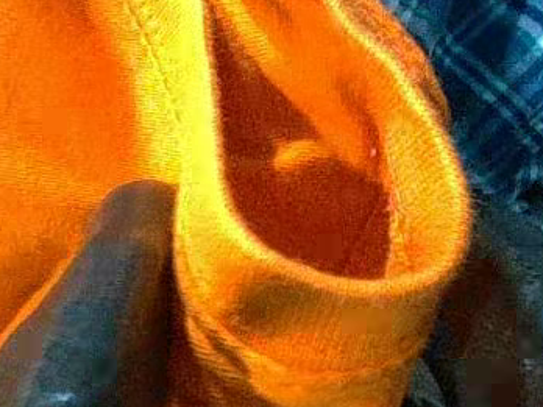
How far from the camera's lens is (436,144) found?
6.9 centimetres

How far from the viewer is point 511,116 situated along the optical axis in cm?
14.7

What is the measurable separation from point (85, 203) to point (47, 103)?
0.017 meters

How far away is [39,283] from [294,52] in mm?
58

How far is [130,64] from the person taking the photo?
10.0cm

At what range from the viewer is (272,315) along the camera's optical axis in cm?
6.5

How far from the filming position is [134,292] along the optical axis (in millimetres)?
70

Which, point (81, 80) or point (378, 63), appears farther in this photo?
point (81, 80)

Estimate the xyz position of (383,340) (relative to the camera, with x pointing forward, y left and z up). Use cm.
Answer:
(6.7, -1.2, -1.4)

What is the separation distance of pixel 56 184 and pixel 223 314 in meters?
0.050

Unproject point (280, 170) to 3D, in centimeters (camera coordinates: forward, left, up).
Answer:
(9.7, -0.1, 0.5)

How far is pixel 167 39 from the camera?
0.094 meters

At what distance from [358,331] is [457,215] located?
0.055ft

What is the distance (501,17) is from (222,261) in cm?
10.9

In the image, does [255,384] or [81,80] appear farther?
[81,80]

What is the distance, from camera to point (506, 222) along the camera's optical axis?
7.8 centimetres

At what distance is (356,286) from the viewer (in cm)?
6.2

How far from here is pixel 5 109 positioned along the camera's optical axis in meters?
0.099

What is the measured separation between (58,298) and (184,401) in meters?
0.026

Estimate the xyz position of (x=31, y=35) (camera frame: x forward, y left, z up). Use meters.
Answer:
(0.098, 0.037, 0.026)

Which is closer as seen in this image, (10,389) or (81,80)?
(10,389)
